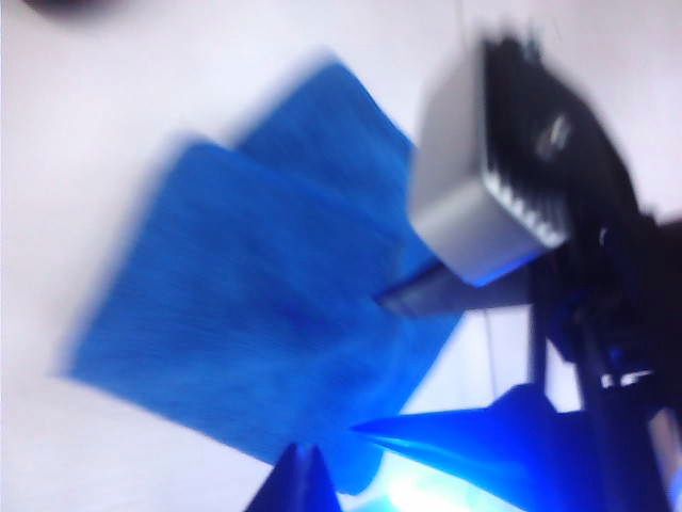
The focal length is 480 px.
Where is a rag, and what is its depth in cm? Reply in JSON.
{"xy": [246, 321], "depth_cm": 21.9}
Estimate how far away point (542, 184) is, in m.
0.11
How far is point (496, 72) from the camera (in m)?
0.10
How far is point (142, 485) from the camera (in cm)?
20.9
